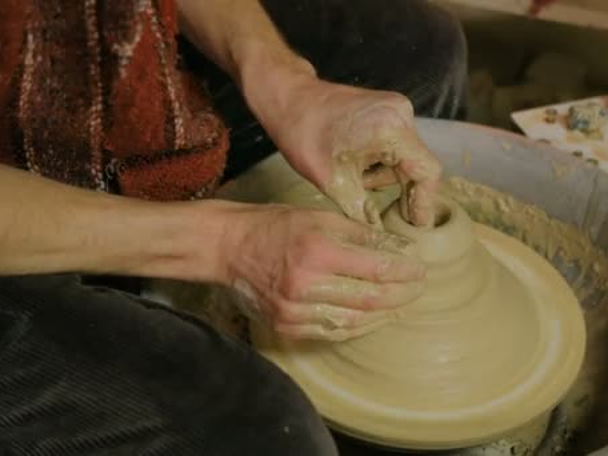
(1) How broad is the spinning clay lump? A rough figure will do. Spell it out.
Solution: twenty-six centimetres
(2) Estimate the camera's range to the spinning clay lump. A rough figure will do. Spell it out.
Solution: one hundred thirty centimetres
